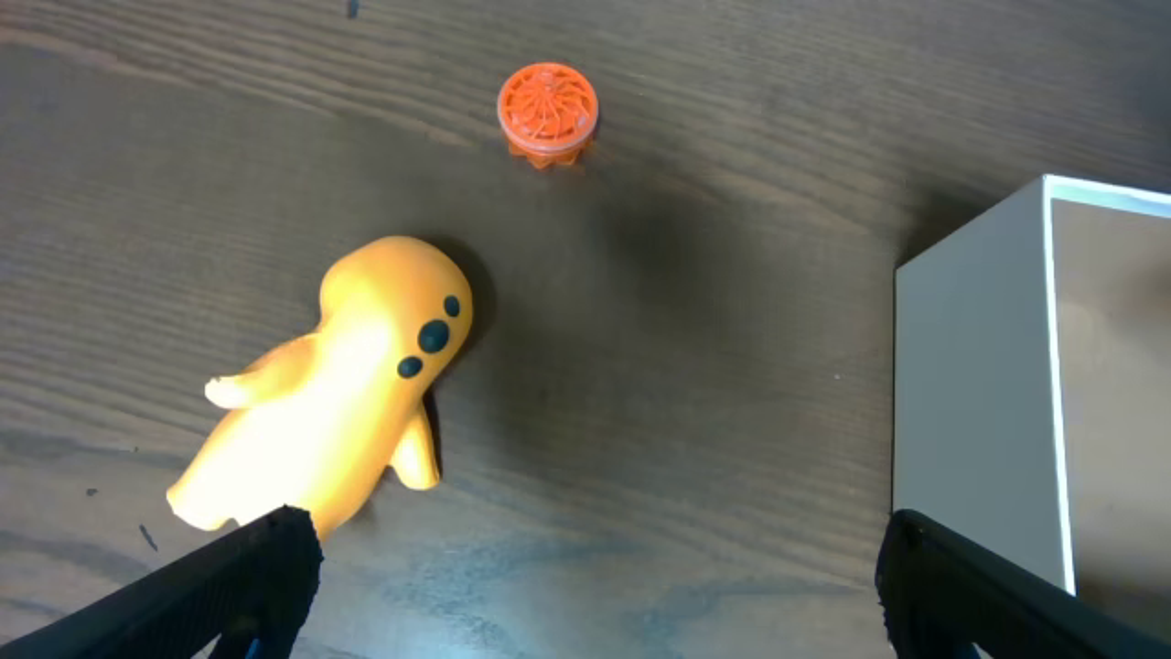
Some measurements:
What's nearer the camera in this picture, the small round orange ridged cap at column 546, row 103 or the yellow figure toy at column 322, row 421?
Pretty sure it's the yellow figure toy.

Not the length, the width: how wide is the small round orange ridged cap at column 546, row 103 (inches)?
I'd put it at 2.0 in.

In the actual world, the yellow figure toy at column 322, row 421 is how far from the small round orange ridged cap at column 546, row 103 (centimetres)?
Approximately 18.8 cm.

